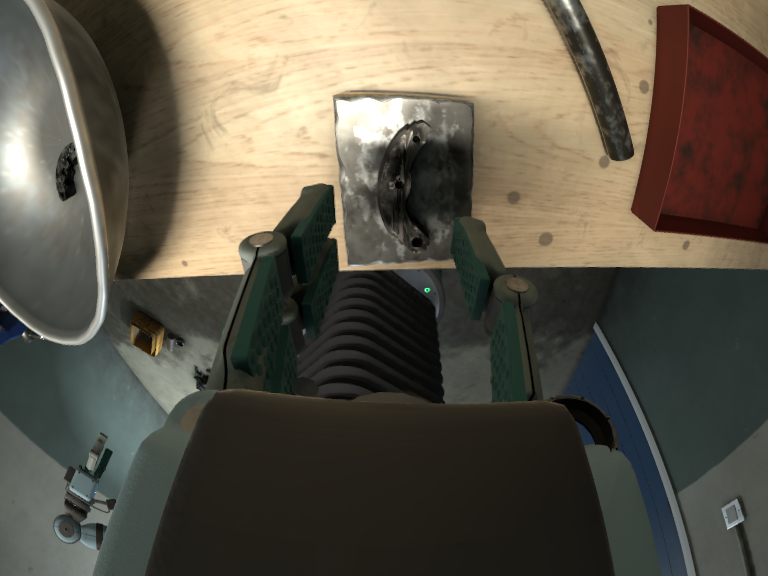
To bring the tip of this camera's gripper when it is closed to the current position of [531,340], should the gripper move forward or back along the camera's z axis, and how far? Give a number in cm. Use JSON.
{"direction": "back", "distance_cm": 4.7}

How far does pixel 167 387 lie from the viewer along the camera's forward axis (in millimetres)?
2107

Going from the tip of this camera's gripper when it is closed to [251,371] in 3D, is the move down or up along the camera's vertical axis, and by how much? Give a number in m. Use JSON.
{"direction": "down", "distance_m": 0.031}

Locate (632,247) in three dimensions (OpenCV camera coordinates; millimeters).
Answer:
(248, -40, 261)

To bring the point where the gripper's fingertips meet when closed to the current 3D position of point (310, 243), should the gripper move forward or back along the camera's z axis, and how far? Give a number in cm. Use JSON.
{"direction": "back", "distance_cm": 2.8}

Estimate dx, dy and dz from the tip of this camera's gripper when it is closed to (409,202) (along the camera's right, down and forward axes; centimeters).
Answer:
(1.3, -4.1, 7.9)

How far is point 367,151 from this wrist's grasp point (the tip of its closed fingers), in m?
0.092

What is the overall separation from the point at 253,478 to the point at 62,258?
0.437 m

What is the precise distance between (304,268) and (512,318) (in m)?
0.065

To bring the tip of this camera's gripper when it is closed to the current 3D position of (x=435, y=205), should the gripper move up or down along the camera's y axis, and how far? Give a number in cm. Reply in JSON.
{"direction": "up", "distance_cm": 4.0}

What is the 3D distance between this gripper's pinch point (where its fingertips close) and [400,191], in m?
0.073

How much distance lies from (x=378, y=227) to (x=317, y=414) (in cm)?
20.7

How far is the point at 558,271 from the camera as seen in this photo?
133.5 cm

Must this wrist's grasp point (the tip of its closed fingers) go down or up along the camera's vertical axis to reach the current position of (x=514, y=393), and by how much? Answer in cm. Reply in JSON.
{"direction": "down", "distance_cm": 3.8}

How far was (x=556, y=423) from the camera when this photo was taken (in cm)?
2.1

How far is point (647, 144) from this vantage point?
0.642ft

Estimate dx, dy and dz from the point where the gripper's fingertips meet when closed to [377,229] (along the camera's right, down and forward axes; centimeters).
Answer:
(-0.8, -2.5, 9.2)

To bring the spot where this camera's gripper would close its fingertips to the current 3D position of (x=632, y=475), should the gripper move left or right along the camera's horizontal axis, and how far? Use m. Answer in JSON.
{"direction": "right", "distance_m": 0.034}

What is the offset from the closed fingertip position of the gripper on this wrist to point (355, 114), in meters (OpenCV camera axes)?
(-0.021, -0.089, 0.045)

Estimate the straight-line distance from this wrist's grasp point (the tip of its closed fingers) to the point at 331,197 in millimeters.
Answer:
35
